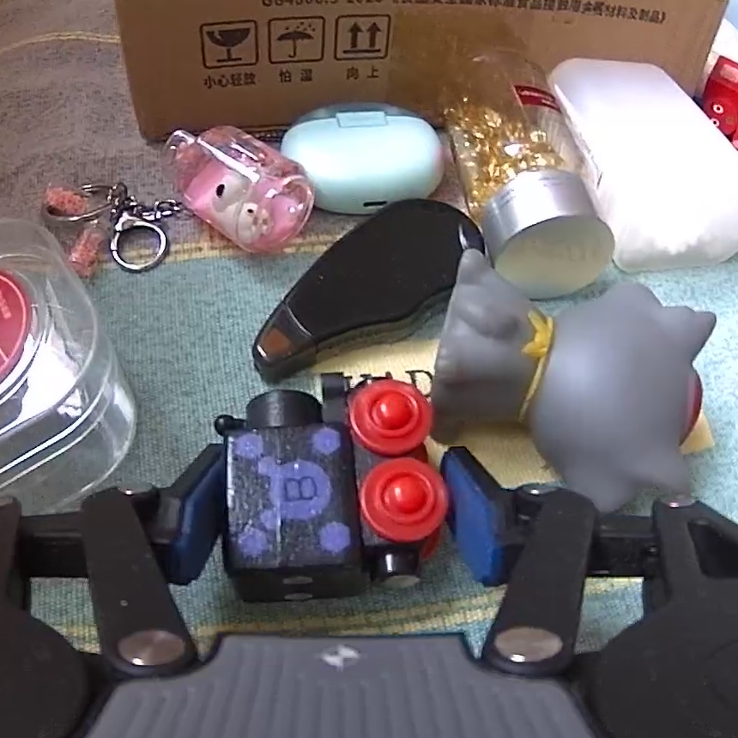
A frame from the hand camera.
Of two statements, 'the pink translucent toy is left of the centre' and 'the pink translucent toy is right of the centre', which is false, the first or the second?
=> The second
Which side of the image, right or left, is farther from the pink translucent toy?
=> Right
